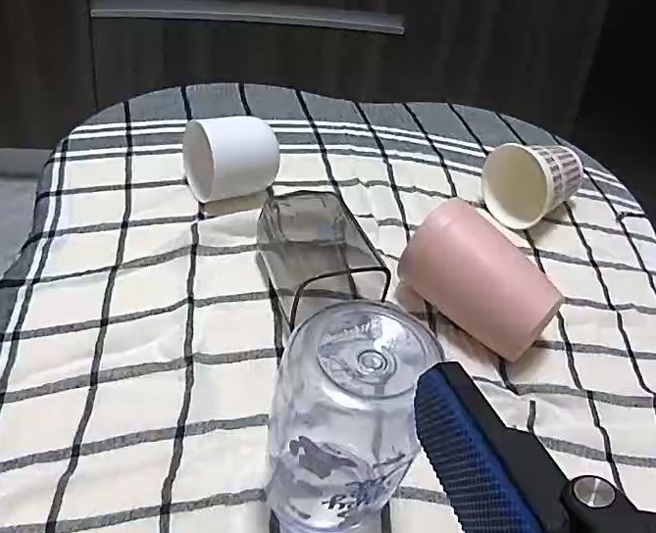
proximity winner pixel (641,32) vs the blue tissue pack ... blue tissue pack not found
smoky square tumbler pixel ... (318,244)
paper cup in view ... yes
pink cup in frame ... yes
checked cloth position in the image ... (131,425)
